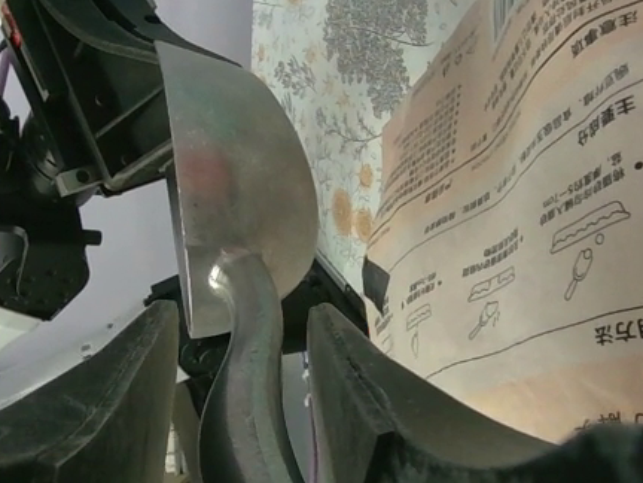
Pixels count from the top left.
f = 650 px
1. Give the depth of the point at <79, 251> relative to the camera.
38.3 cm
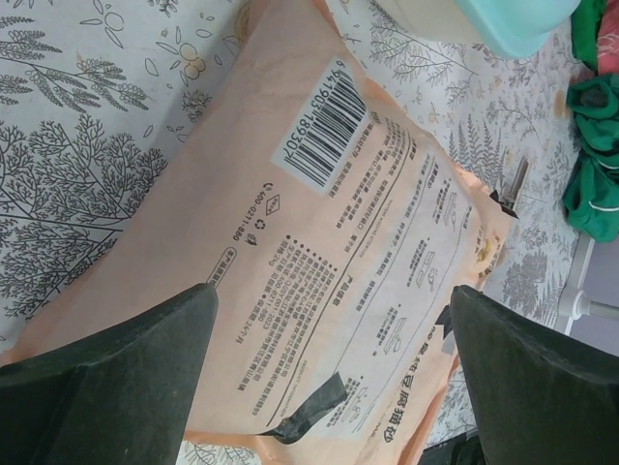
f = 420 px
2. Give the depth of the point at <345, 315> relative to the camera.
22.3 cm
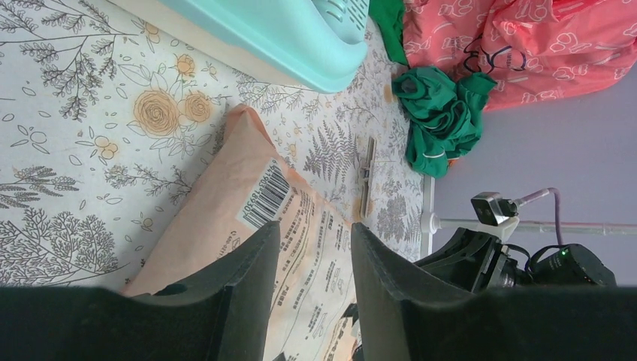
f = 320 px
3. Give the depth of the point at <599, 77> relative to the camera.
67.8 cm
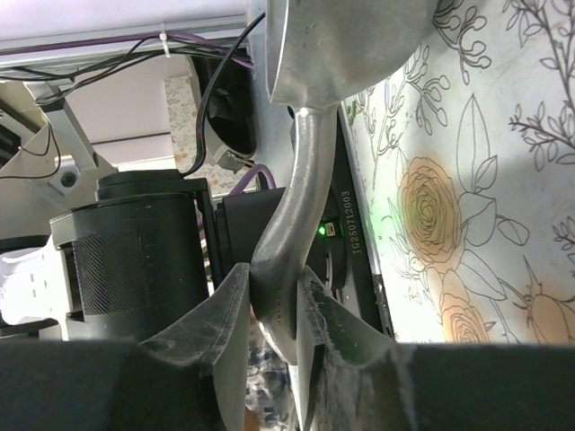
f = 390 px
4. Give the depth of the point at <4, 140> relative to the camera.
341.4 cm
